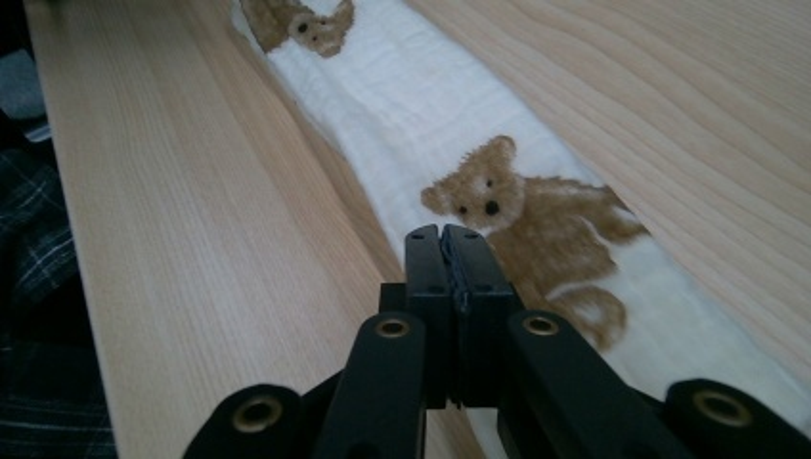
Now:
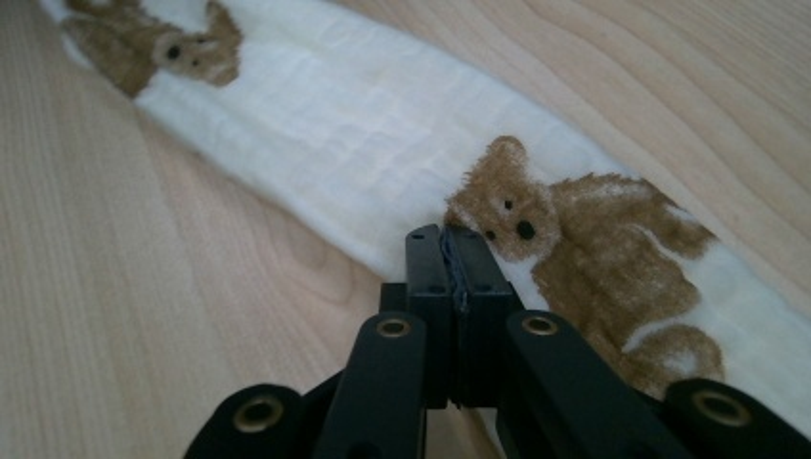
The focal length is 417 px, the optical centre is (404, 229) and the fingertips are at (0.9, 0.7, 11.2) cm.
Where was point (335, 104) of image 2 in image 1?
[397, 86]
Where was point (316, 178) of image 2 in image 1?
[363, 132]
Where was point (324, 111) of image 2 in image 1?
[387, 89]
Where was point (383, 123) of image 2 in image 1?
[423, 106]
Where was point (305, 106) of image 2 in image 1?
[376, 82]
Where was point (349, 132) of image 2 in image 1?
[396, 108]
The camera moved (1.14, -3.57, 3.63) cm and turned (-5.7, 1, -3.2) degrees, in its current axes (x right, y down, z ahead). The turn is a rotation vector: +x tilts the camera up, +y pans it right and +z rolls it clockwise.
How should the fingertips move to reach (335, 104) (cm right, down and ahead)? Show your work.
Match in image 1: (397, 86)
Lens distortion: small
Corrected for the turn = (397, 86) rotated by (5.7, -1, 3.2) degrees = (399, 37)
Disparity in y = 37 - 104 = -67 px
Pixels from centre = 37 - 229 = -192 px
Depth = (focal length * move down - pixels from centre * move ahead) / disparity = (417 * (-3.57) - (-192) * 3.63) / (-67) = (-1488.69 - (-696.96)) / (-67) = -791.73 / (-67) = 11.8 cm
Right of the camera = (x - centre x) * depth / focal length = (335 - 404) * 11.8 / 417 = -2.0 cm
Down from the camera = (y - centre y) * depth / focal length = (104 - 229) * 11.8 / 417 = -3.5 cm
Offset = (right, down, depth) - fingertips = (-2.0, -3.5, 11.8) - (0.9, 0.7, 11.2) = (-2.9, -4.2, 0.6) cm
Is that point where the fingertips would close? no
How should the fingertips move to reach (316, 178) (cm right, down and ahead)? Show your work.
Match in image 1: (363, 132)
Lens distortion: small
Corrected for the turn = (363, 132) rotated by (5.7, -1, 3.2) degrees = (361, 84)
Disparity in y = 84 - 178 = -94 px
Pixels from centre = 84 - 229 = -145 px
Depth = (focal length * move down - pixels from centre * move ahead) / disparity = (417 * (-3.57) - (-145) * 3.63) / (-94) = (-1488.69 - (-526.35)) / (-94) = -962.34 / (-94) = 10.2 cm
Right of the camera = (x - centre x) * depth / focal length = (316 - 404) * 10.2 / 417 = -2.2 cm
Down from the camera = (y - centre y) * depth / focal length = (178 - 229) * 10.2 / 417 = -1.2 cm
Offset = (right, down, depth) - fingertips = (-2.2, -1.2, 10.2) - (0.9, 0.7, 11.2) = (-3.1, -1.9, -1.0) cm
Is that point where the fingertips would close? no
